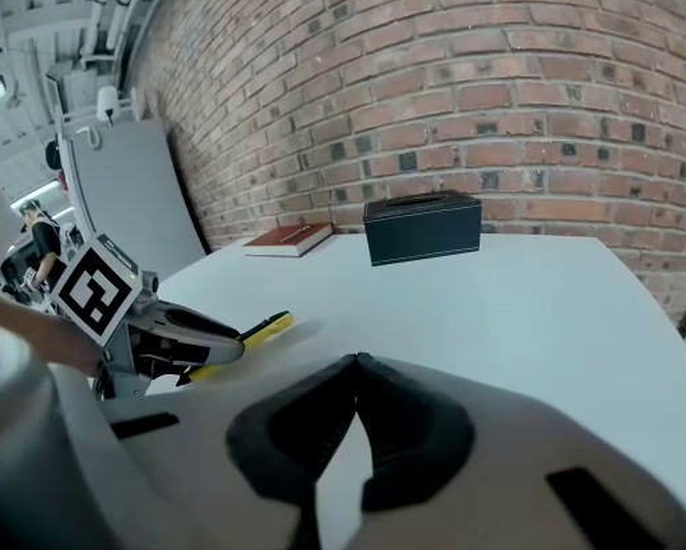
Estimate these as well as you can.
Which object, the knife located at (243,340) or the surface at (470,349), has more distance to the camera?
the knife located at (243,340)
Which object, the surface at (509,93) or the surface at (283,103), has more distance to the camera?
the surface at (283,103)
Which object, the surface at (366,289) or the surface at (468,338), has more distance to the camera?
the surface at (366,289)
